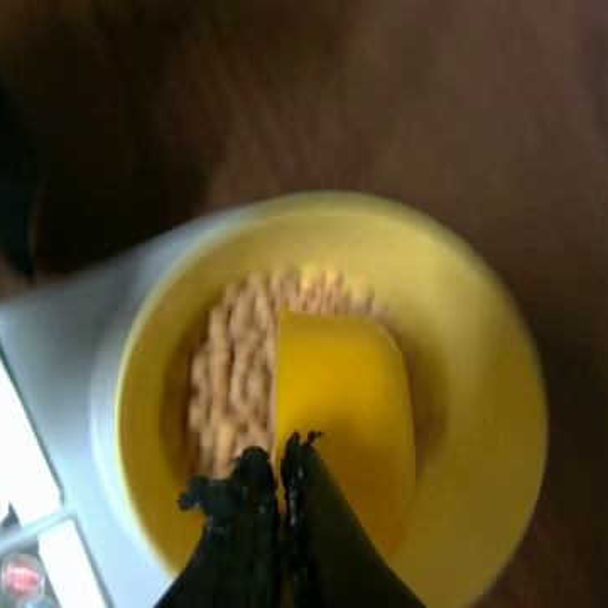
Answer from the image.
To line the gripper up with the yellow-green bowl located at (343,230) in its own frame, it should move 24 mm to the right and 23 mm up.
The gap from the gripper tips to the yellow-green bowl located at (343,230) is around 91 mm.
